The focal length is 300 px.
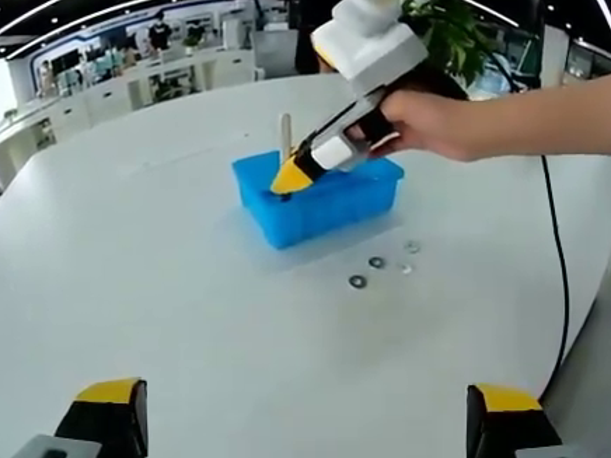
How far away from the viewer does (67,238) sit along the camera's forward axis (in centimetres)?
32.6

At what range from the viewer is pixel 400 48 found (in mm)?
171

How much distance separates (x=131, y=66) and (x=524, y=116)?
5.35m

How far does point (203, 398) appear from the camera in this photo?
0.18 metres

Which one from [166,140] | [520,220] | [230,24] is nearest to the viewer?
[520,220]

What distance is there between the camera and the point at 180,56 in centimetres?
355.1

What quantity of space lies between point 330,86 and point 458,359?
918 mm

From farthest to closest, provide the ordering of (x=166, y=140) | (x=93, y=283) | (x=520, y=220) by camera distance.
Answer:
(x=166, y=140) → (x=520, y=220) → (x=93, y=283)

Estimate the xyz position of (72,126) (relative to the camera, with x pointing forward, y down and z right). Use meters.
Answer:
(1.781, -0.876, -1.940)

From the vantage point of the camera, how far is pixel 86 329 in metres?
0.22

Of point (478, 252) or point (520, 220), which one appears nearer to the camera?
point (478, 252)

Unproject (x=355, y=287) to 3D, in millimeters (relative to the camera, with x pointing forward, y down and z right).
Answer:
(261, 53, 45)

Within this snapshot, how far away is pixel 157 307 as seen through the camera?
244mm

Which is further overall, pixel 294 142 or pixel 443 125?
pixel 294 142

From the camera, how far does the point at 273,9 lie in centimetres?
414.7

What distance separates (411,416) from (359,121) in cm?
21.9

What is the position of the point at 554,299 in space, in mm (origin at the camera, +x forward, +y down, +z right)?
(229, 73, 270)

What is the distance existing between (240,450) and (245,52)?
2.77m

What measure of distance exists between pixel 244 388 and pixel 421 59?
271 mm

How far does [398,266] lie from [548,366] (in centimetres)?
18.3

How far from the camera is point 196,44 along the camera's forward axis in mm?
3985

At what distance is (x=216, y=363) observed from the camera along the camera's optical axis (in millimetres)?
204

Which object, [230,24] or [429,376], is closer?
[429,376]
